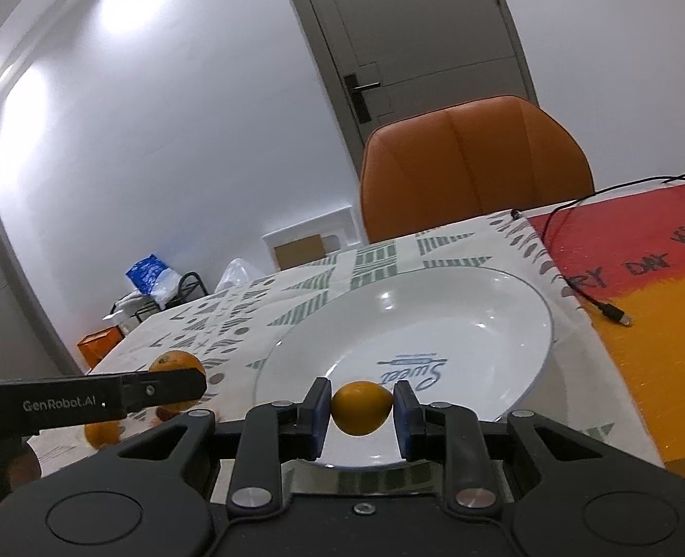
Q1. How long would a straight line from the USB plug seen at column 615, row 314 to pixel column 420, row 180 be?
A1. 21.4 inches.

Q2. From this vantage point, how far off is the USB plug seen at column 615, row 314?
A2. 9.1 inches.

Q3. I want to know how far pixel column 287, row 221 is from the camera.
A3. 71.8 inches.

Q4. Find the distance between pixel column 573, row 122 and the camera.
A4. 44.8 inches.

Q5. What is the Euclidean distance between pixel column 531, row 347 and pixel column 573, row 122?
A5. 52.8 inches.

